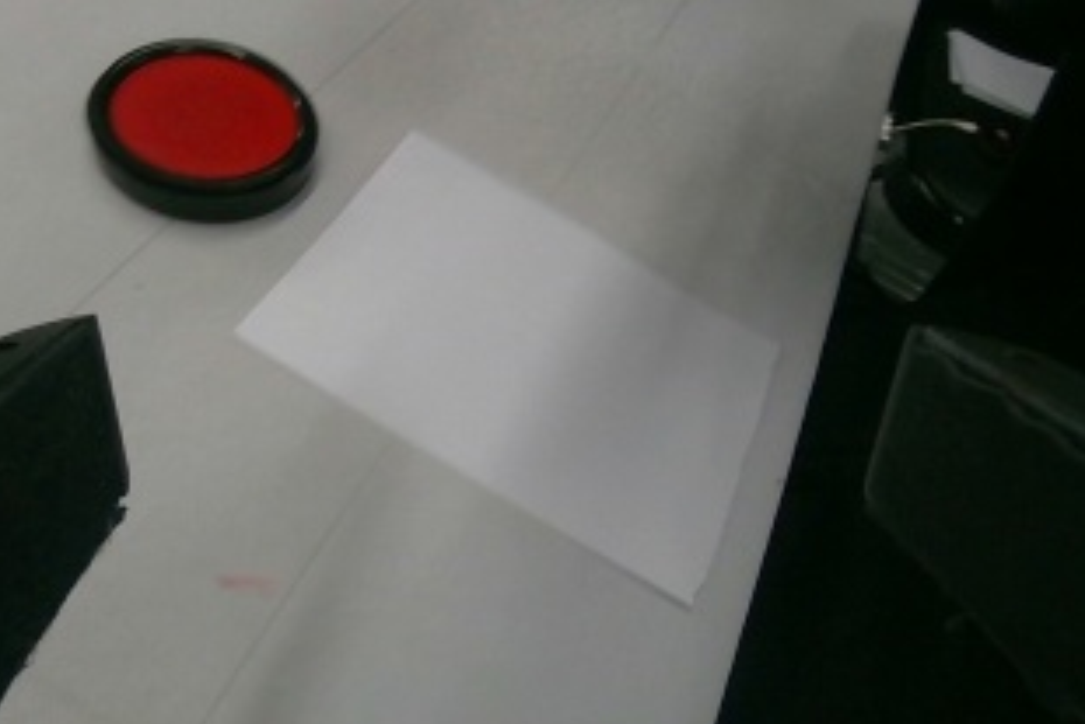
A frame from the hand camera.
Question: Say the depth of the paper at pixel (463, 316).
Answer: 23.5 centimeters

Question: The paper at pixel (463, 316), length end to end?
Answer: 14.6 centimeters

